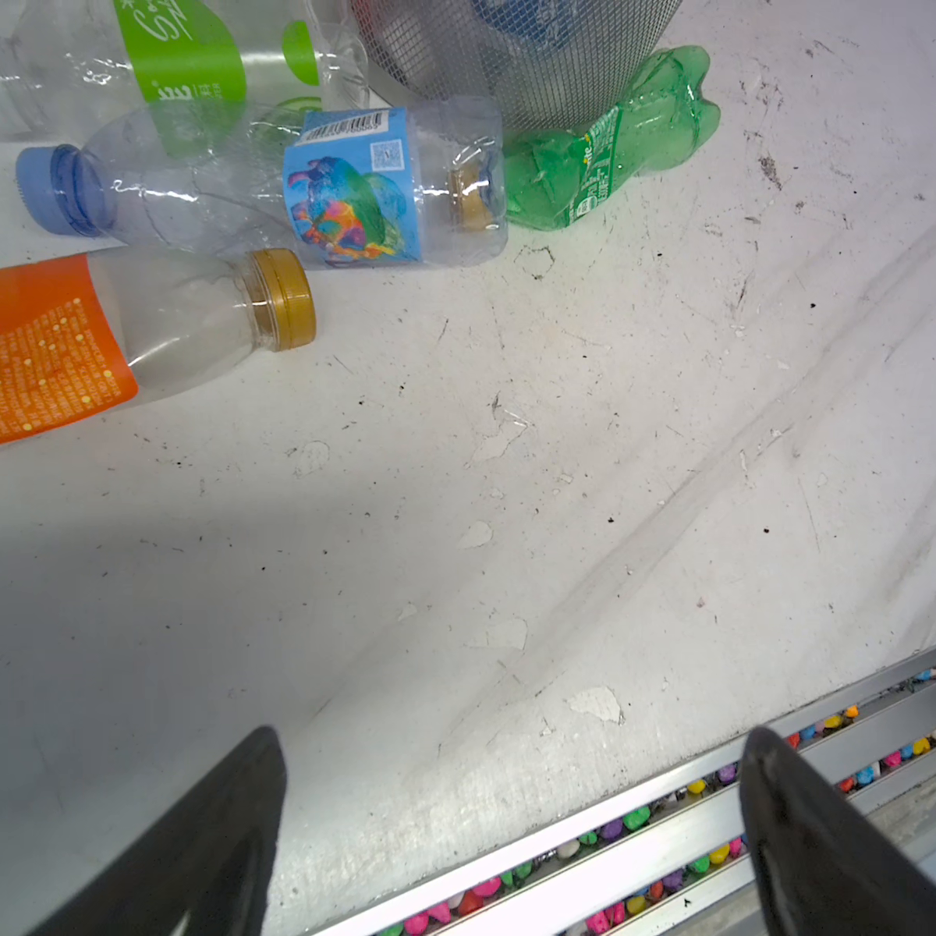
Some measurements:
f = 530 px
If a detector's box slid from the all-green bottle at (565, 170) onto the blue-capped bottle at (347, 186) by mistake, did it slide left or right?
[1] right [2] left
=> [2]
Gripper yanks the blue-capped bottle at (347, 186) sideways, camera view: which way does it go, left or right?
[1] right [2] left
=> [1]
